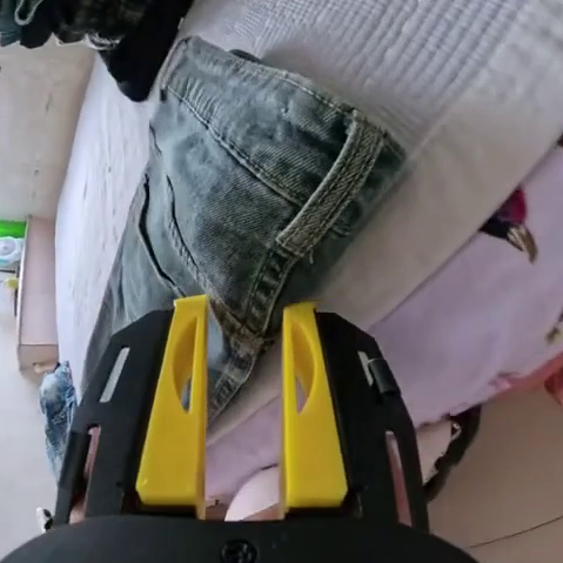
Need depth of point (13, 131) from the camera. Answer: I'd estimate 1660 millimeters.
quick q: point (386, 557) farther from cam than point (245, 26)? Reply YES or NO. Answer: NO
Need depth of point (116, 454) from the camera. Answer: Point (116, 454) sits about 59 millimeters away.
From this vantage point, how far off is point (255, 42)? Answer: Depth: 236 millimeters.
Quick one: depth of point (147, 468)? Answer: Depth: 58 millimeters.
